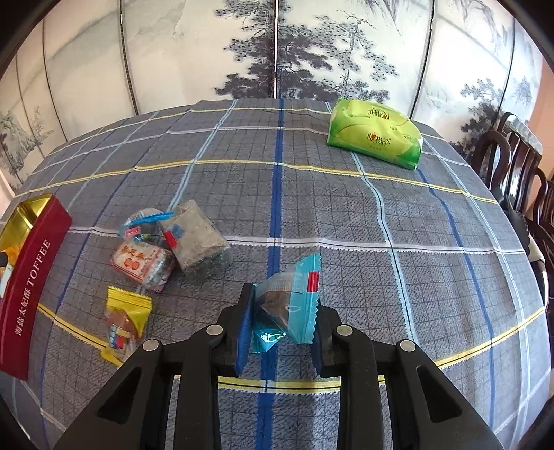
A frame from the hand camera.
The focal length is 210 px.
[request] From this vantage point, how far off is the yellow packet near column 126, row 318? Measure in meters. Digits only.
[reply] 0.103
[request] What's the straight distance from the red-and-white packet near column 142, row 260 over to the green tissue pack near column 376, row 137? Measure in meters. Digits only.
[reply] 0.286
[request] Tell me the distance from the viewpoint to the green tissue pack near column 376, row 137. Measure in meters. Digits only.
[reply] 0.234
